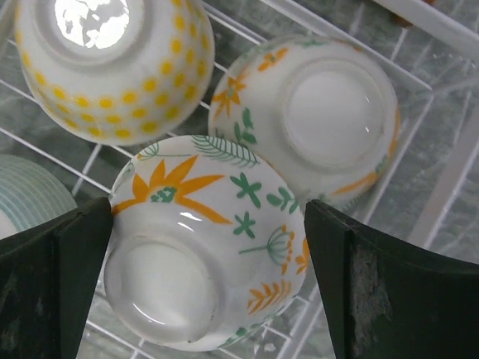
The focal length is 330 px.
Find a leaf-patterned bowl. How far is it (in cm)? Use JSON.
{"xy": [307, 102], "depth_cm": 16.1}
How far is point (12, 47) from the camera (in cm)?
24.9
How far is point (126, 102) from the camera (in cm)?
17.0
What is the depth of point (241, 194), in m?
0.13
